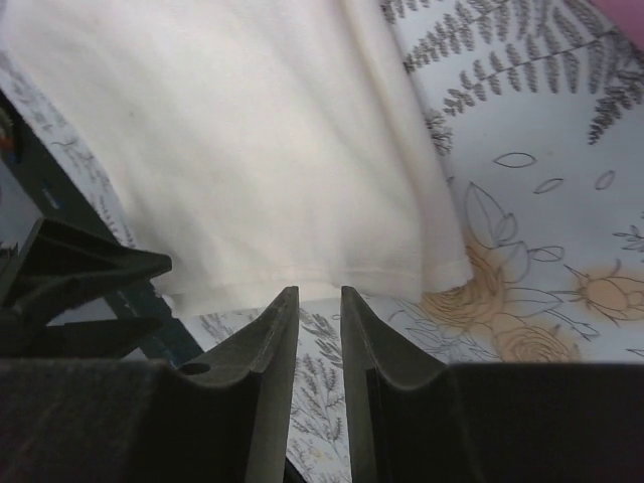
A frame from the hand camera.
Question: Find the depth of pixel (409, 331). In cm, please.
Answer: Close to 19 cm.

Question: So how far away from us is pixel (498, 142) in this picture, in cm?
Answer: Pixel (498, 142) sits about 13 cm away.

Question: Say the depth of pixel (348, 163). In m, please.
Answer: 0.17 m from the camera.

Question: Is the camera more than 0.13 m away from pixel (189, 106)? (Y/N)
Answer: Y

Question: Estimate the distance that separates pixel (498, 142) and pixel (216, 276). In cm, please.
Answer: They're about 19 cm apart.

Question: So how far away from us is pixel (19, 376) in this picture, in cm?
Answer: It's 3 cm away.

